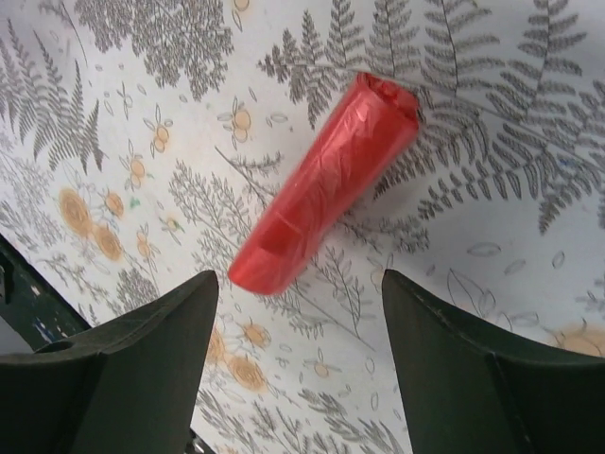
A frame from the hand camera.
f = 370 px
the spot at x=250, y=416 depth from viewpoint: 27 centimeters
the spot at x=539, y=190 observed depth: 14 centimeters
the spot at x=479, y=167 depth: 14 centimeters
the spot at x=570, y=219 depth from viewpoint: 13 centimeters
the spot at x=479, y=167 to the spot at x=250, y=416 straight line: 23 centimeters
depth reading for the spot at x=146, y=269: 28 centimeters
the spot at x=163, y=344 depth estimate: 9 centimeters
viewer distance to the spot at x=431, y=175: 15 centimeters
